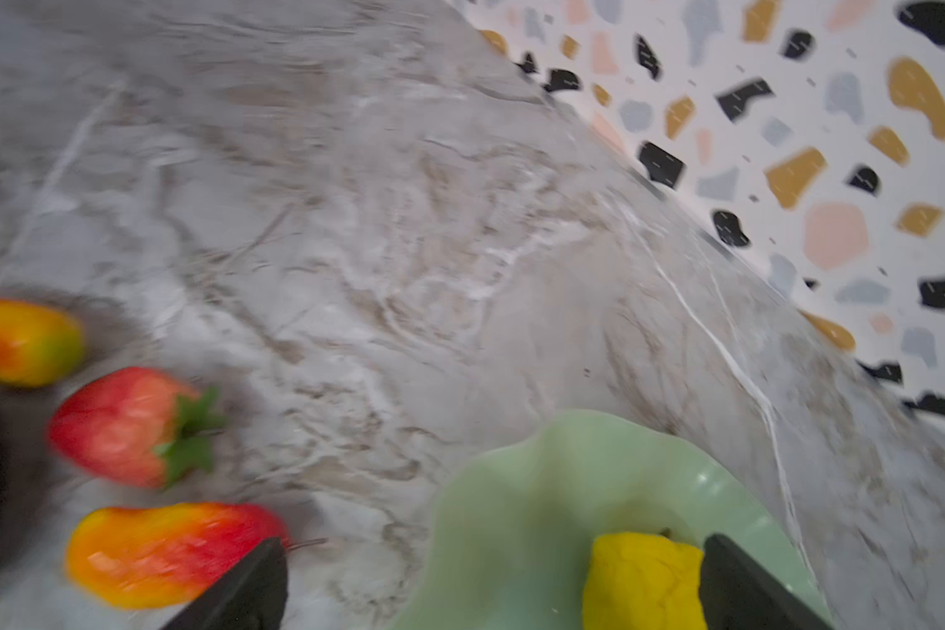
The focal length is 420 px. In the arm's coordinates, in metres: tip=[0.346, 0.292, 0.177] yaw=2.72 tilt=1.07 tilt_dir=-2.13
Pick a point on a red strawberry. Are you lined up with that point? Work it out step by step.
Red strawberry: at (134, 424)
Going straight down, the gripper lands at: (431, 583)
Error right in the image ≈ -0.135 m
Error up in the image ≈ 0.058 m
Image right, in the arm's axes = (cos(yaw), sin(yaw)) = (cos(2.72), sin(2.72)) = (-0.912, 0.409)
Image up, in the arm's axes = (-sin(yaw), cos(yaw)) = (-0.409, -0.912)
Move = error right * image right + error up * image up = -0.135 * (-0.912, 0.409) + 0.058 * (-0.409, -0.912) = (0.099, -0.108) m
Target = tip + move = (0.346, 0.292) + (0.099, -0.108) = (0.445, 0.184) m
Length of the move = sqrt(0.099^2 + (-0.108)^2) = 0.147 m
Lined up (within 0.02 m)? 0.147 >= 0.02, so no
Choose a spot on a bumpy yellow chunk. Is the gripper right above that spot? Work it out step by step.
Bumpy yellow chunk: at (644, 623)
Going straight down, the gripper lands at: (431, 583)
Error right in the image ≈ 0.098 m
Error up in the image ≈ -0.014 m
Image right, in the arm's axes = (cos(yaw), sin(yaw)) = (cos(2.72), sin(2.72)) = (-0.912, 0.409)
Image up, in the arm's axes = (-sin(yaw), cos(yaw)) = (-0.409, -0.912)
Move = error right * image right + error up * image up = 0.098 * (-0.912, 0.409) + (-0.014) * (-0.409, -0.912) = (-0.084, 0.053) m
Target = tip + move = (0.346, 0.292) + (-0.084, 0.053) = (0.262, 0.345) m
Length of the move = sqrt((-0.084)^2 + 0.053^2) = 0.099 m
Lined up (within 0.02 m)? 0.099 >= 0.02, so no
